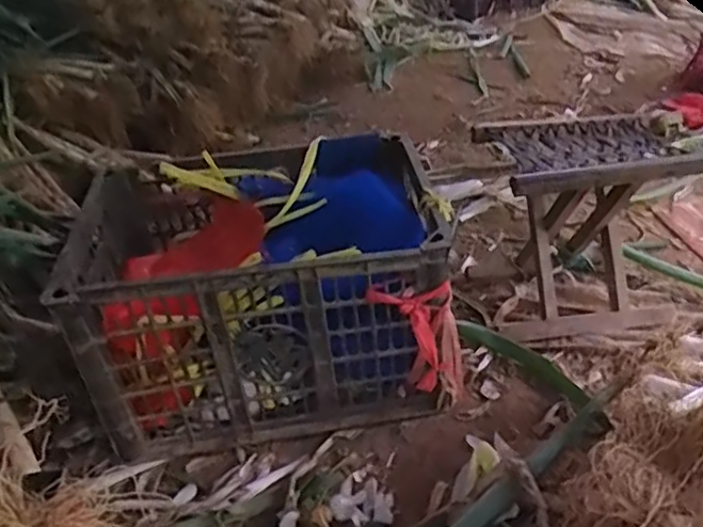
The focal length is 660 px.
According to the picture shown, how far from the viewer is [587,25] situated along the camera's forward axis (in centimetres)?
233.1

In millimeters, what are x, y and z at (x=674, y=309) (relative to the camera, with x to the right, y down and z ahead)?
(535, 77, 1068)

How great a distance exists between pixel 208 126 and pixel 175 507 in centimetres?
99.6

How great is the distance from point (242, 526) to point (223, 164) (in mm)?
528

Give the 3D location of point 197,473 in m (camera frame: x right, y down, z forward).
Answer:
(-0.210, 0.288, 0.917)

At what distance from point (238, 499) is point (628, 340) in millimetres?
629

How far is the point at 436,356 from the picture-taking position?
2.803ft

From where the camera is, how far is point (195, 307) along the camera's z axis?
0.82 m

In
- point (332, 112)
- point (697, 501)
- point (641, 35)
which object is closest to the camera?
point (697, 501)

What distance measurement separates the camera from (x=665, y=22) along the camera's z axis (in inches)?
89.34

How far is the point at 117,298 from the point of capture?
80.1cm

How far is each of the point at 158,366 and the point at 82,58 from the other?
870 millimetres

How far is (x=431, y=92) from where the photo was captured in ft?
6.09

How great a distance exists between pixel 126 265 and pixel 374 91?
1067 millimetres

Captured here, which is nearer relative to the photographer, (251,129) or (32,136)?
(32,136)

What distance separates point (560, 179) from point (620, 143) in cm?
18.2

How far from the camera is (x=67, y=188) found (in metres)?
1.39

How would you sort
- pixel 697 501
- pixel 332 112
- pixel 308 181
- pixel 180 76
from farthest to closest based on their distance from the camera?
pixel 332 112
pixel 180 76
pixel 308 181
pixel 697 501

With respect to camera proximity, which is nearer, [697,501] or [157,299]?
[697,501]

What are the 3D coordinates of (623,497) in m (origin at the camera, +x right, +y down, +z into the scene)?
(0.254, 0.219, 0.605)

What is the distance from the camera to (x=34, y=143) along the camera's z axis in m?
1.33

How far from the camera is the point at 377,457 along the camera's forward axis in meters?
0.91

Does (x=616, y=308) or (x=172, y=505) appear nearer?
(x=172, y=505)
